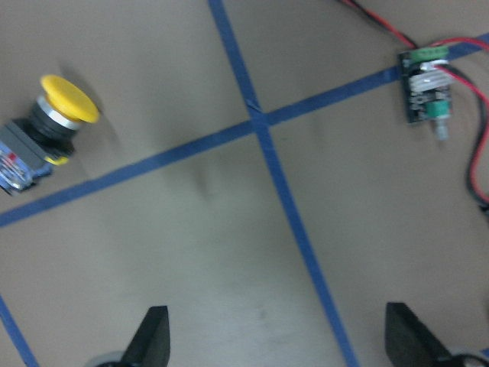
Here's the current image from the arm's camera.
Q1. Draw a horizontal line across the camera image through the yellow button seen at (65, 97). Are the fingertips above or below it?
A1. In the camera image, the fingertips are below the yellow button seen at (65, 97).

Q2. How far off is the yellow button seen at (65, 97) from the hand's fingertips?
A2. The yellow button seen at (65, 97) is located 17.7 cm from the end effector's fingertips.

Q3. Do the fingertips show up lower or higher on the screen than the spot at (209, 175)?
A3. In the frame, the fingertips appear lower than the spot at (209, 175).

